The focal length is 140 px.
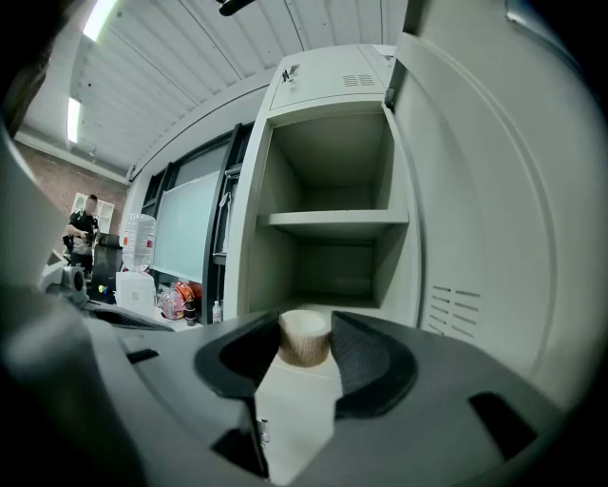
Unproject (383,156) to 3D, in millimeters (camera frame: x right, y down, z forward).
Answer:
(209, -224, 317)

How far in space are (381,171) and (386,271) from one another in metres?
0.28

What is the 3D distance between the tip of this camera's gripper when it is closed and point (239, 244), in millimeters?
150

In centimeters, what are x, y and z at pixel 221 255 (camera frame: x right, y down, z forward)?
(-68.8, 11.4, 110.7)

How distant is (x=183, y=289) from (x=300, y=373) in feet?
5.30

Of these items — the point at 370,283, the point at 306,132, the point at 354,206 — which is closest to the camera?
the point at 306,132

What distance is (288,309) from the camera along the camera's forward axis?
34.8cm

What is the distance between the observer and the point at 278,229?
15.18 inches

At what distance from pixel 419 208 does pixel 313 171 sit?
1.408ft

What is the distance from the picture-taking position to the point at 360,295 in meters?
0.52

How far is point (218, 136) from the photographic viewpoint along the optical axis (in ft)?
4.94

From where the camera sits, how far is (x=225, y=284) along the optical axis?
0.21 m

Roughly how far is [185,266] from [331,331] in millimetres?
1842

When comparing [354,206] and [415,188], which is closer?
[415,188]

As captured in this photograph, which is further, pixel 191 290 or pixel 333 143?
pixel 191 290

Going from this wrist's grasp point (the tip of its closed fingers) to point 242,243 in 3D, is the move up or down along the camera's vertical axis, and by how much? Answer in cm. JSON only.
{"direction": "up", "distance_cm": 5.1}

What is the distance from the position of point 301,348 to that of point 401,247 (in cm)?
24.5

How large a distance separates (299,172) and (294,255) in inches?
12.50

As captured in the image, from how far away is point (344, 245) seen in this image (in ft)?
1.87

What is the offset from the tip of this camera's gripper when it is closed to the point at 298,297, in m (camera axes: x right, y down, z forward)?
(-0.011, 0.139, 0.372)

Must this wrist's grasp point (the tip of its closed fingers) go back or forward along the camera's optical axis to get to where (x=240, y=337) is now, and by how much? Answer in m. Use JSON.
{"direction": "back", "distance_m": 0.048}

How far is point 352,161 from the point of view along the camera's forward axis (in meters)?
0.41

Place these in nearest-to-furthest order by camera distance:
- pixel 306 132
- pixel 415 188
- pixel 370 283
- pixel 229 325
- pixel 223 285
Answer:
pixel 229 325
pixel 415 188
pixel 306 132
pixel 370 283
pixel 223 285

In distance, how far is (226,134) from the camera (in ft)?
4.75

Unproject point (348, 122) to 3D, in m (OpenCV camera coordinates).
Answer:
(0.099, -0.268, 0.259)

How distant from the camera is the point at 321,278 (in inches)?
22.75

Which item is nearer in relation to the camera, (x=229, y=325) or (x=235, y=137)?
(x=229, y=325)
